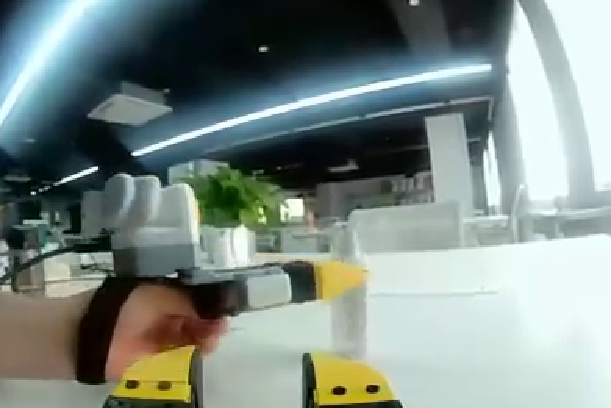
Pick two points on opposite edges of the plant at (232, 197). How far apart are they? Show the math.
Actual size ~ 17.1 cm
Opposite edges: (232, 169), (232, 225)
Size in the image = 225 - 169 = 56 px
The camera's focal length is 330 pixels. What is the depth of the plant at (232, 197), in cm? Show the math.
Distance = focal length * actual size / size in the image = 330 * 17.1 / 56 = 100.8 cm
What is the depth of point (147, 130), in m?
4.743
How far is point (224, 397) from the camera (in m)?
0.207
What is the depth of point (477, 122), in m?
4.919
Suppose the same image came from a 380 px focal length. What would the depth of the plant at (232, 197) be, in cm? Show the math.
Distance = focal length * actual size / size in the image = 380 * 17.1 / 56 = 116.0 cm
